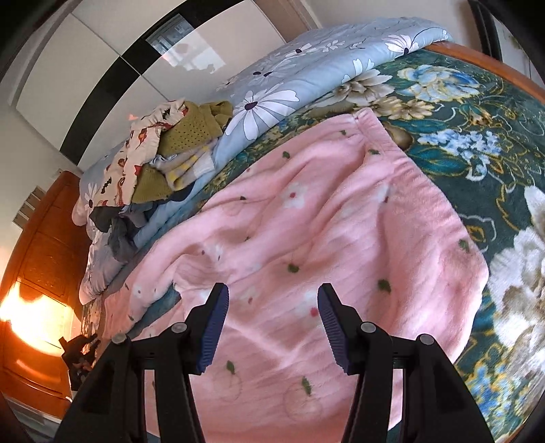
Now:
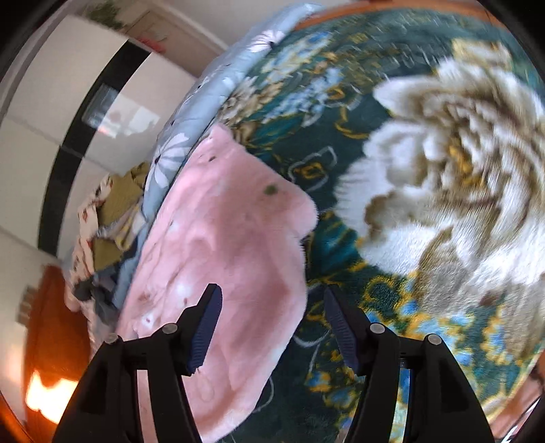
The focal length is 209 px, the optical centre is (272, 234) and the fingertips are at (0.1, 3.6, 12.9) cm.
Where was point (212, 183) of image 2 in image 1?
[374, 182]
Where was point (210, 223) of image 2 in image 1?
[370, 231]
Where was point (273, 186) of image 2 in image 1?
[466, 241]
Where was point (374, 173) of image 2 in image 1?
[515, 266]
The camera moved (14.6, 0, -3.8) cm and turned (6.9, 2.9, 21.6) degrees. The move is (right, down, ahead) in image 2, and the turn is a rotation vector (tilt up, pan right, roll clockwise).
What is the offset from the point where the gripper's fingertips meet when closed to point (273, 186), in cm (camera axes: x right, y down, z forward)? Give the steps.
In image 1: (466, 241)
Lens distortion: too large to triangulate
Depth ≈ 16.3 cm
Right of the camera = (x − centre x) × depth ÷ focal length = (273 − 272) × 16.3 ÷ 209 = 0.1 cm
Down from the camera = (y − centre y) × depth ÷ focal length = (186 − 234) × 16.3 ÷ 209 = -3.7 cm
From the fingertips = (right, down, depth) − fingertips = (0.1, -3.7, 16.3) − (0.1, 3.6, 12.9) = (0.0, -7.3, 3.4) cm
Between the fingers? no
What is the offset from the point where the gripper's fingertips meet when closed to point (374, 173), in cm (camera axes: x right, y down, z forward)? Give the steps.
In image 1: (515, 266)
Lens distortion: too large to triangulate
Depth ≈ 13.6 cm
Right of the camera ≈ 7.5 cm
Down from the camera ≈ -4.4 cm
From the fingertips = (right, down, depth) − fingertips = (7.5, -4.4, 13.6) − (0.1, 3.6, 12.9) = (7.4, -8.0, 0.7) cm
Between the fingers? no
